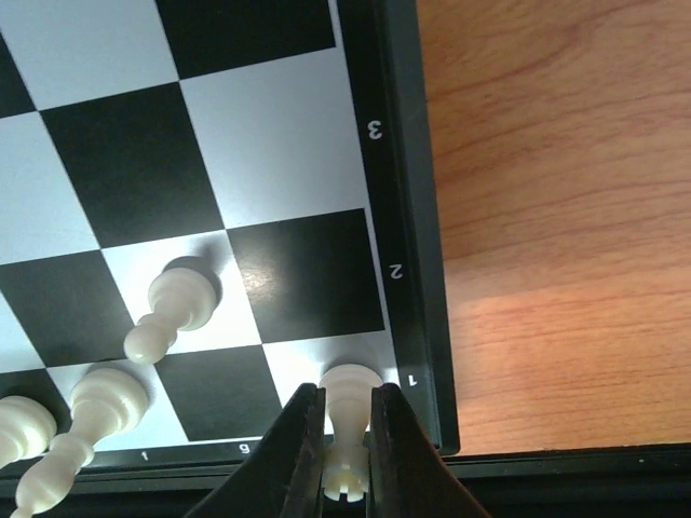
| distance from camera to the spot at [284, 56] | 0.079 meters |
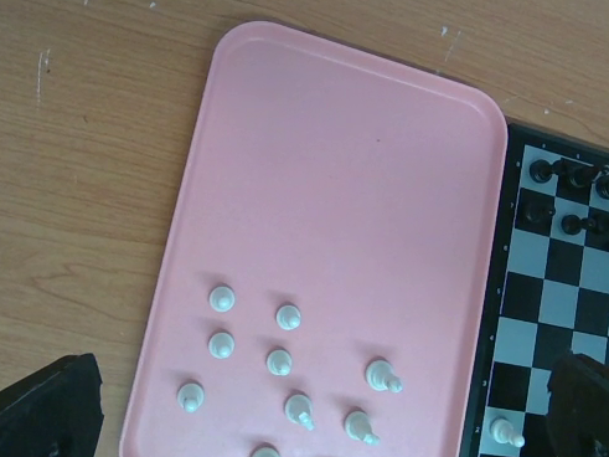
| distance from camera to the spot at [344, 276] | 0.331 meters |
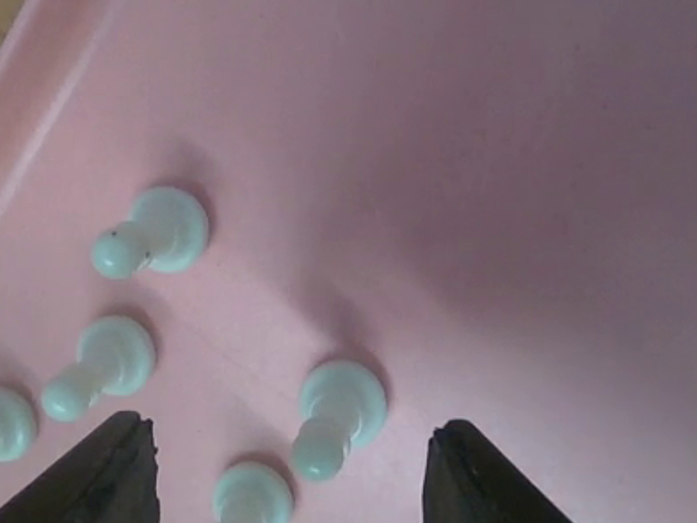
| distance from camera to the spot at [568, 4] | 0.103 meters |
